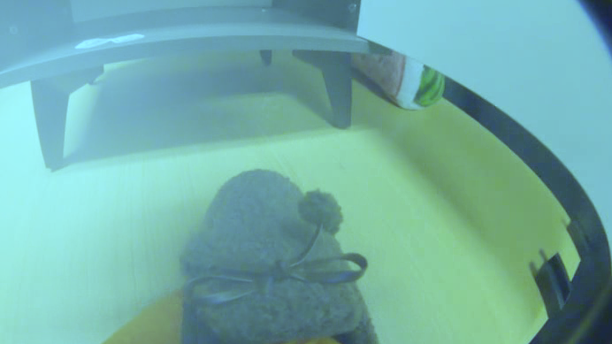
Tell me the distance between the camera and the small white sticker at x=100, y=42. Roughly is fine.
168 millimeters

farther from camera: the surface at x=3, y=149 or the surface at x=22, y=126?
the surface at x=22, y=126

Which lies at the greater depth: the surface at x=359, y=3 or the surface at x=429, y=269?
the surface at x=359, y=3

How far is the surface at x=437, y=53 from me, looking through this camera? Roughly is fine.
198 millimeters

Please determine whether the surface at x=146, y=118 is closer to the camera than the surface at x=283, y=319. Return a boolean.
false

